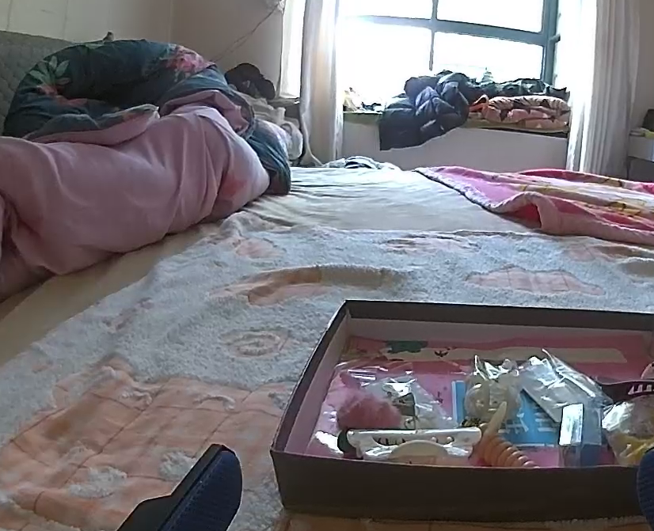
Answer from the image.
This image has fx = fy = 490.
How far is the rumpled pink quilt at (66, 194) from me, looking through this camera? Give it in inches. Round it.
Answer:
25
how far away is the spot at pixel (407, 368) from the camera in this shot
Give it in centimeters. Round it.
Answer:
38
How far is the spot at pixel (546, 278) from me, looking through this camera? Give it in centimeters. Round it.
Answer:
58
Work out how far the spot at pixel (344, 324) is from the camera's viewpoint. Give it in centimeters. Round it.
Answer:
43
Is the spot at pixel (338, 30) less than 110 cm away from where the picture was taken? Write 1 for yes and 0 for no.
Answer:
0
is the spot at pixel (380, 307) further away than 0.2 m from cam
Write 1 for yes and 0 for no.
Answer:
1
